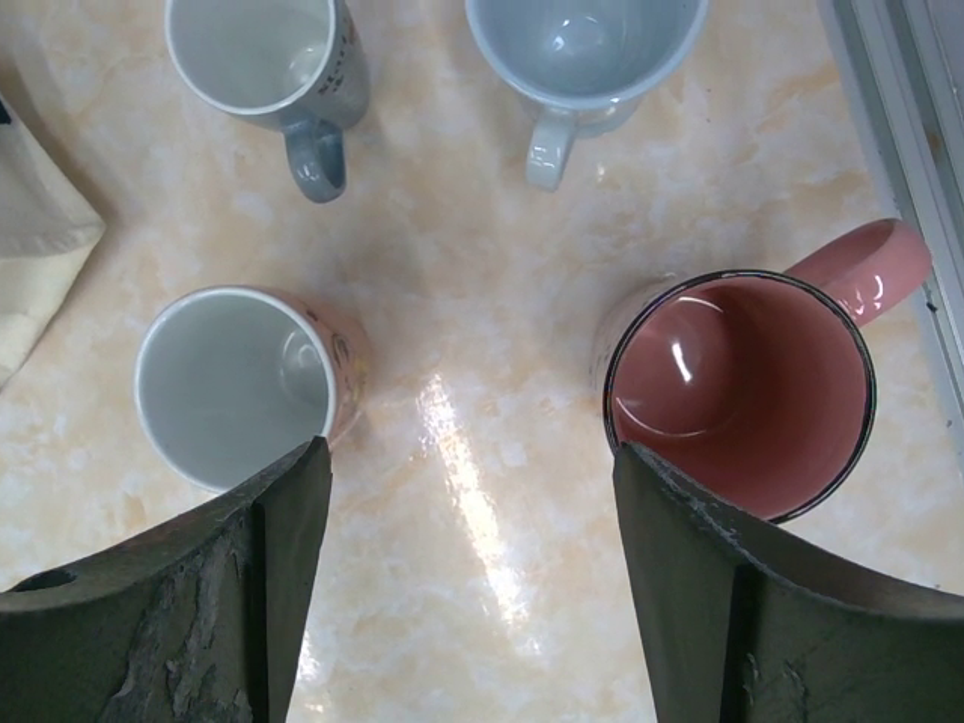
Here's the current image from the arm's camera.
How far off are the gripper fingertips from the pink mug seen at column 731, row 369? Approximately 21 cm.
